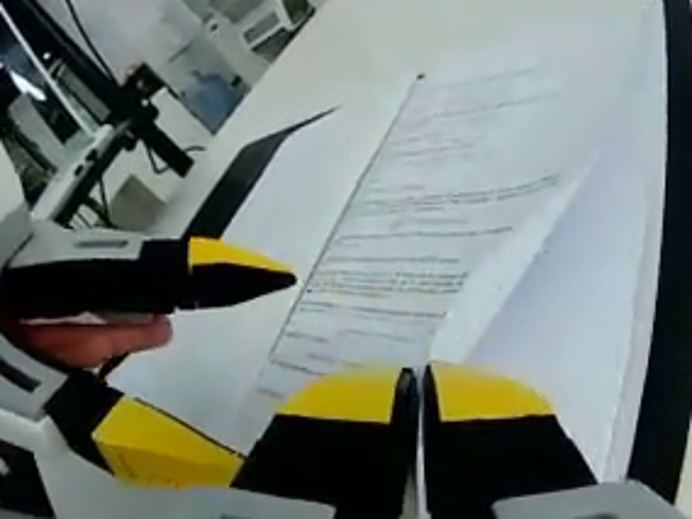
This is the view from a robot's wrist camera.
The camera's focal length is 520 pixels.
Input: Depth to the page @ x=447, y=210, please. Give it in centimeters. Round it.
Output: 24 centimeters.
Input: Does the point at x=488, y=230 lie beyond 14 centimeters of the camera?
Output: Yes.
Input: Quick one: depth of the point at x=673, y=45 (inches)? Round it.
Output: 8 inches.
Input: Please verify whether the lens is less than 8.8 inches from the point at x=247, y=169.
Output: No.
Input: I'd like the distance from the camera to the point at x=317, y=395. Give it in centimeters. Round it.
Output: 10 centimeters.
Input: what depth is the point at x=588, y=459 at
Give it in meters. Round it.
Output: 0.13 meters.
